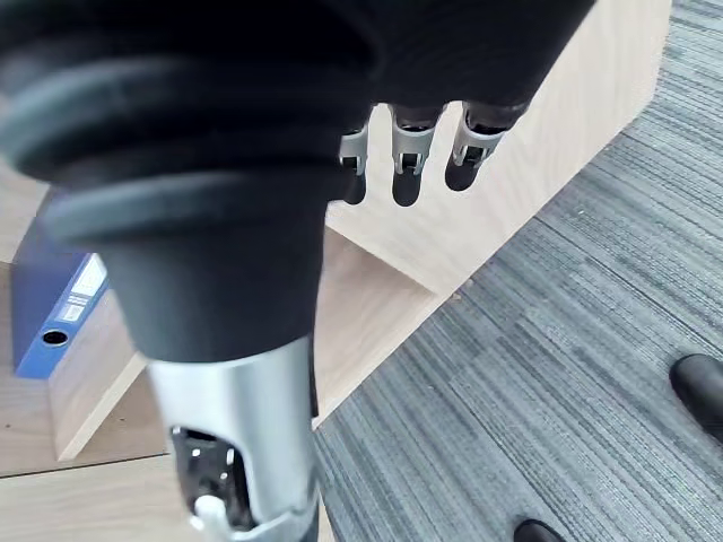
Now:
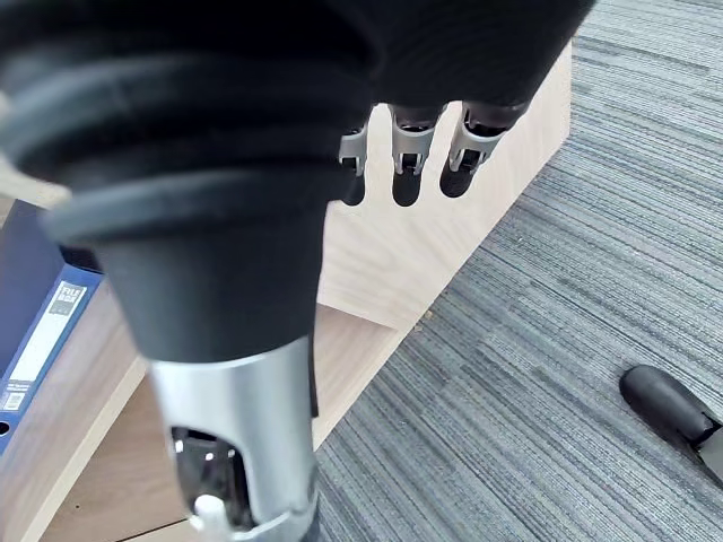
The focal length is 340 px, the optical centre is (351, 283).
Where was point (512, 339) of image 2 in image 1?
[556, 316]
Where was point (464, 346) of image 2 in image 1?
[504, 318]
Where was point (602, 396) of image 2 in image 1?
[646, 383]
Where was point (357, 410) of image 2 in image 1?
[385, 370]
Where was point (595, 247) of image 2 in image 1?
[664, 227]
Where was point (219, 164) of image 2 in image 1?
on the gripper
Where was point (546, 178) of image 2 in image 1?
[618, 148]
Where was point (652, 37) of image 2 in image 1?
out of view
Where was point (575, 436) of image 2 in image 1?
[610, 420]
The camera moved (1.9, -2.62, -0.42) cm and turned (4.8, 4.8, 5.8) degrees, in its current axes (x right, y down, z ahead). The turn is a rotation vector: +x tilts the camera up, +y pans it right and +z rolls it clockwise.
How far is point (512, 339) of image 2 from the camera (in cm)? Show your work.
Match in image 1: (556, 316)
Lens distortion: small
Without the rotation = (556, 316) rotated by (-4.8, -4.8, -5.8) degrees = (524, 324)
Parallax in y = 324 − 339 = -15 px
Pixels from centre = 324 − 283 = 41 px
Depth = (focal length × move down − pixels from centre × move ahead) ÷ parallax = (340 × (-2.62) − 41 × (-0.42)) ÷ (-15) = (-890.8 − (-17.22)) ÷ (-15) = -873.58 ÷ (-15) = 58.2 cm
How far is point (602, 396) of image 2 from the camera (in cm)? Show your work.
Match in image 1: (646, 383)
Lens distortion: small
Without the rotation = (646, 383) rotated by (-4.8, -4.8, -5.8) degrees = (615, 379)
Parallax in y = 379 − 396 = -17 px
Pixels from centre = 379 − 283 = 96 px
Depth = (focal length × move down − pixels from centre × move ahead) ÷ parallax = (340 × (-2.62) − 96 × (-0.42)) ÷ (-17) = (-890.8 − (-40.32)) ÷ (-17) = -850.48 ÷ (-17) = 50.0 cm
